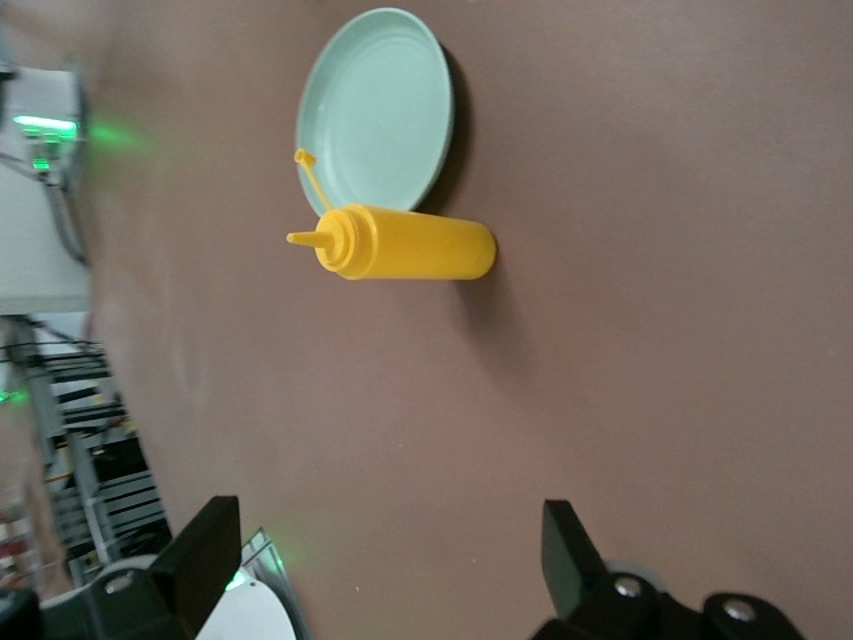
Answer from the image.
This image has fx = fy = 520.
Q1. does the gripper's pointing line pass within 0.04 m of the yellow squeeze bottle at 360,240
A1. No

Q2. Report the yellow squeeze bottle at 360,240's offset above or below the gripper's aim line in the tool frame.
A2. Up: 0.091 m

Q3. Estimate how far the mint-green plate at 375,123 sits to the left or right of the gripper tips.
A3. Left: 0.037 m

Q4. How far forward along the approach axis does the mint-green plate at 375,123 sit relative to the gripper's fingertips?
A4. 0.348 m

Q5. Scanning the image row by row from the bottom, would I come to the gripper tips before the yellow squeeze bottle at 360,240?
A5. Yes

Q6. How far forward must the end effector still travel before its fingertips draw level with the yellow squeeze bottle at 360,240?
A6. 0.155 m

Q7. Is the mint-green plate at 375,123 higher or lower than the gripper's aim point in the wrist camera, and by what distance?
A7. Up: 0.208 m

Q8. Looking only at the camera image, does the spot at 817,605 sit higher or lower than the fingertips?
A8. Lower

